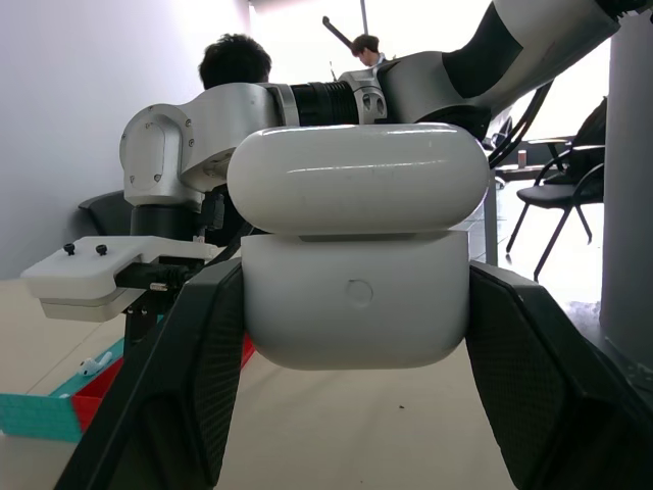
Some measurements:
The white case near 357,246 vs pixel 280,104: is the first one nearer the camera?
Yes
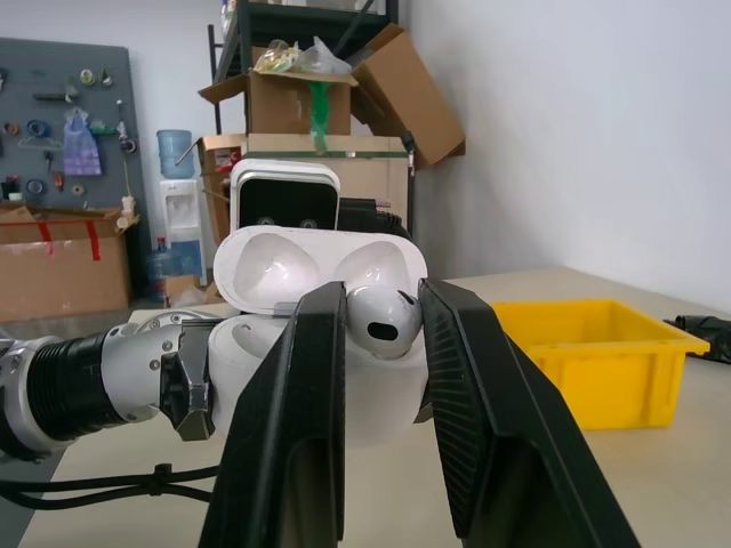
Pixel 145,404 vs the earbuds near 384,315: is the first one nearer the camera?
No
